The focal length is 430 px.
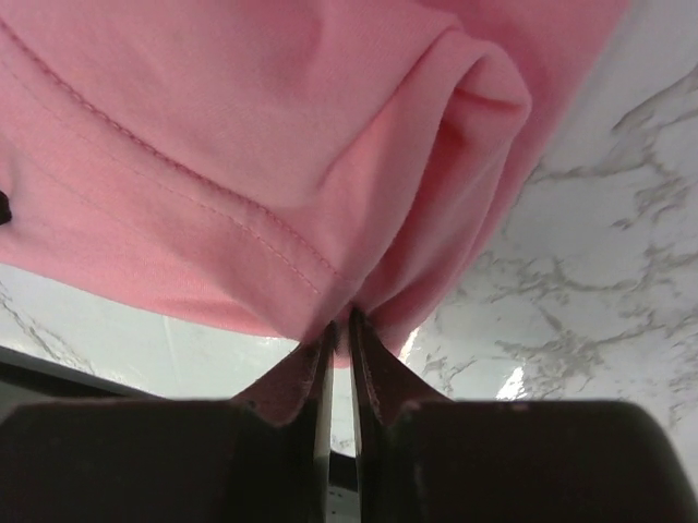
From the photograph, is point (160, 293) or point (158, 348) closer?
point (160, 293)

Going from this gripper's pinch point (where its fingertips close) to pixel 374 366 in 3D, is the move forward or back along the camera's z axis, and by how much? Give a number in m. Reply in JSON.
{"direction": "back", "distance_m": 0.054}

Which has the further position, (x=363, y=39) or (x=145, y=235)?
(x=145, y=235)

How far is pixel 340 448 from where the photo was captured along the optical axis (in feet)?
0.715

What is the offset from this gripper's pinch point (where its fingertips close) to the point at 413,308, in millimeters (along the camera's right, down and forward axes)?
(22, -7, -20)

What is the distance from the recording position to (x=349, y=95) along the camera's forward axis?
0.324ft

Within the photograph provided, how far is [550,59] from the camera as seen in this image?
8.7cm

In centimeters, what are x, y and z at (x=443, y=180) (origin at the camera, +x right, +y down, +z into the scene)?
(2.3, -2.0, 10.4)

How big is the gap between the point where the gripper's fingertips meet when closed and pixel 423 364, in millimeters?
37

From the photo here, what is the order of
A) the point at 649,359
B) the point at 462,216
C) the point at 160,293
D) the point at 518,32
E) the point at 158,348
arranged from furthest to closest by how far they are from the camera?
1. the point at 158,348
2. the point at 160,293
3. the point at 649,359
4. the point at 462,216
5. the point at 518,32

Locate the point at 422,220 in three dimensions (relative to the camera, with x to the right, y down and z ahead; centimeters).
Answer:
(1.9, -1.1, 11.0)

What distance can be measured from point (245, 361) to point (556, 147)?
14.6cm

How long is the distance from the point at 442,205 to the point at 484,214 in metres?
0.013

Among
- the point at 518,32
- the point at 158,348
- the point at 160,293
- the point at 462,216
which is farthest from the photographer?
the point at 158,348

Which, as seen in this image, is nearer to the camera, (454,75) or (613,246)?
(454,75)

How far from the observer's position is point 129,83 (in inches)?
4.40

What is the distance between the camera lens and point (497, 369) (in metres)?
0.154

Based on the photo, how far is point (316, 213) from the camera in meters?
0.120

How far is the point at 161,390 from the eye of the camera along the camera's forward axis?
0.223 metres

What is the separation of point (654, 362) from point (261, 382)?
125 millimetres

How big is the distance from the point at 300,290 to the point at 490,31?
83 millimetres

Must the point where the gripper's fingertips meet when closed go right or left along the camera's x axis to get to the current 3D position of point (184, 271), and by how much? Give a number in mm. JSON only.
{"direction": "left", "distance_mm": 54}

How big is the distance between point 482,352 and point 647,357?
0.050 m

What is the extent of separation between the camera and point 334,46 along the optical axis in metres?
0.095

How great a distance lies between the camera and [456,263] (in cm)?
11.9

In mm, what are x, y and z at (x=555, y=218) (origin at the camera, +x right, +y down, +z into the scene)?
(55, -12, 111)

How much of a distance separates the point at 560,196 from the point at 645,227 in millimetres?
23
